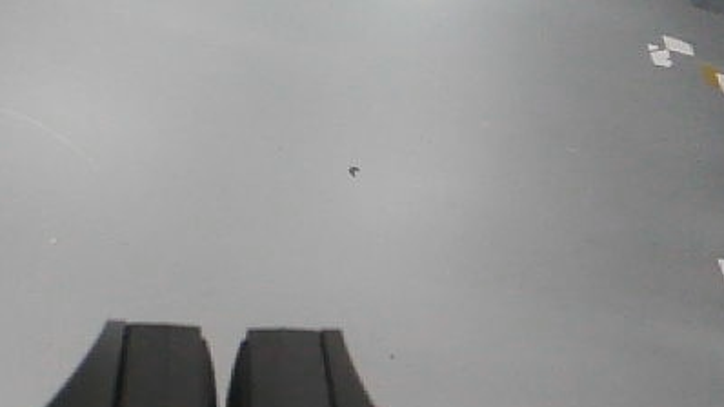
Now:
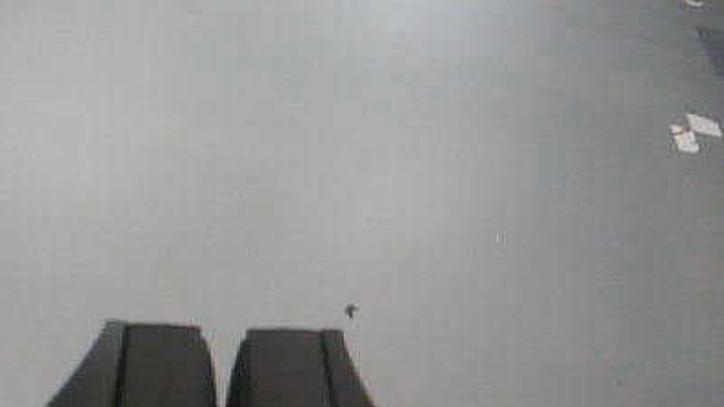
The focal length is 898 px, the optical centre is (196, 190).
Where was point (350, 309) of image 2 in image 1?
[346, 294]
